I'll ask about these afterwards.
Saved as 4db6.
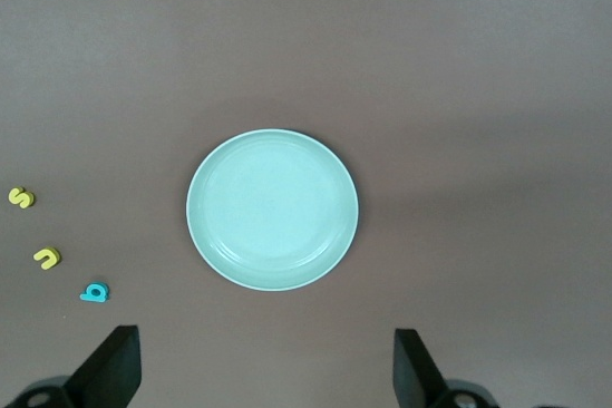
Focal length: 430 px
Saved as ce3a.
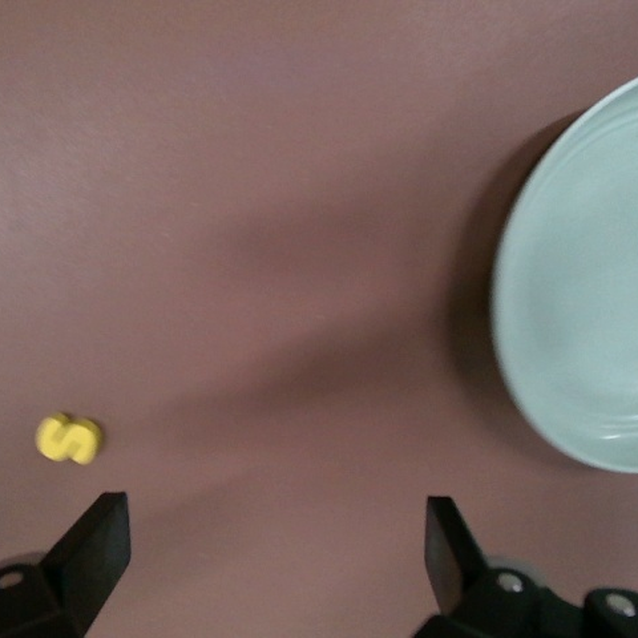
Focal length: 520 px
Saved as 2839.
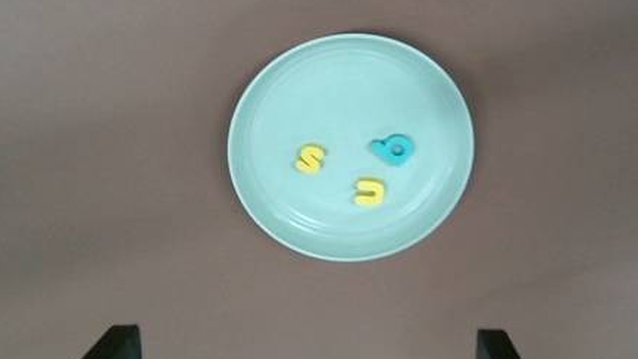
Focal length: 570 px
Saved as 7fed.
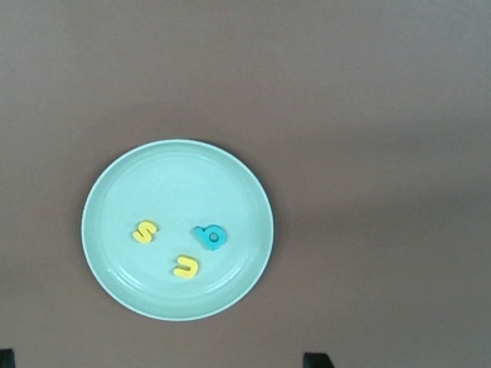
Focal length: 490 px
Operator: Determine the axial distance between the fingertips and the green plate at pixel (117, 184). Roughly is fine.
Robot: About 35 centimeters along the axis.
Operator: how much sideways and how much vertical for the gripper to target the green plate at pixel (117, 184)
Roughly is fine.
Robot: 7 centimeters to the left and 2 centimeters up, roughly.
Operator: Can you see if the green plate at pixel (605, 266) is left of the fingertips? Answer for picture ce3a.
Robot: No
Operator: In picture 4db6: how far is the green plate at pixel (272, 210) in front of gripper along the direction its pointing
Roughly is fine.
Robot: 36 centimeters forward.
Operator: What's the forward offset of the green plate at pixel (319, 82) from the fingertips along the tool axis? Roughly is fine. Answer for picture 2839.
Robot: Approx. 31 centimeters.
